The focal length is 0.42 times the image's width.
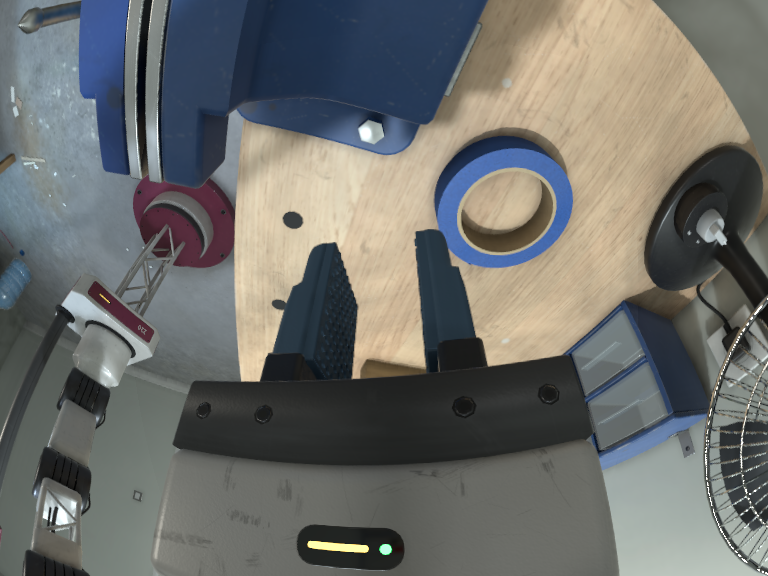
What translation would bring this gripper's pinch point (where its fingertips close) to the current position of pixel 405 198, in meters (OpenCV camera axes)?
(0.018, -0.066, 0.123)

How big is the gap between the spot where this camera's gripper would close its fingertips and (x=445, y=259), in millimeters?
35

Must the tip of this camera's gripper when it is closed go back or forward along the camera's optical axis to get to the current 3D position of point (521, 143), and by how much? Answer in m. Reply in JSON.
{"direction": "forward", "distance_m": 0.069}

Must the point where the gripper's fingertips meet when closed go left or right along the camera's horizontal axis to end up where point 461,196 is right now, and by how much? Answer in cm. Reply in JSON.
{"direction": "right", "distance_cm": 5.6}

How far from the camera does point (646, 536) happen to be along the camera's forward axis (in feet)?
0.910

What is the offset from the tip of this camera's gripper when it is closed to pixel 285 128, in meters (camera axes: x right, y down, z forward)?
(-0.067, -0.103, 0.065)

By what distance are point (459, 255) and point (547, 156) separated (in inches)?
4.27

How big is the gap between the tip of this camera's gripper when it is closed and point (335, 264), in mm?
23

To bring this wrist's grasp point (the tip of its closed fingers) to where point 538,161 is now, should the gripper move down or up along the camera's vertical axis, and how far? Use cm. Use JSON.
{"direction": "up", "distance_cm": 8.3}

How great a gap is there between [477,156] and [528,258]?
109 millimetres

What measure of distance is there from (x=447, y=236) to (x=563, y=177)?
0.103 metres

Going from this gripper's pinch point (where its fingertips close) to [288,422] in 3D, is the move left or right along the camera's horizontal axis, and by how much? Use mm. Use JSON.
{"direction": "left", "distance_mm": 20}

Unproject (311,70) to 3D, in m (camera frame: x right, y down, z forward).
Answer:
(-0.030, -0.091, 0.113)

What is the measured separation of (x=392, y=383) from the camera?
0.066m

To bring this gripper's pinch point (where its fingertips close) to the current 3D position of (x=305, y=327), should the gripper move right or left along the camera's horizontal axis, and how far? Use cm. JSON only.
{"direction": "left", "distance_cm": 2.2}

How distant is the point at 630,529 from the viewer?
312 mm

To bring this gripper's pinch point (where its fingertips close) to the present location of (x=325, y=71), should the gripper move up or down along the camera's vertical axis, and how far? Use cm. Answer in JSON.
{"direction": "up", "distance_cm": 8.8}

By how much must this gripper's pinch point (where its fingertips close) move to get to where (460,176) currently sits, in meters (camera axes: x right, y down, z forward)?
(0.053, -0.071, 0.080)

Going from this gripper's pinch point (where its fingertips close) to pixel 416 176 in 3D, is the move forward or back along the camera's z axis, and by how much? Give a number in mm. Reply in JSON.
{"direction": "forward", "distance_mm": 108}

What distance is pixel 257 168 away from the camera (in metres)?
0.232
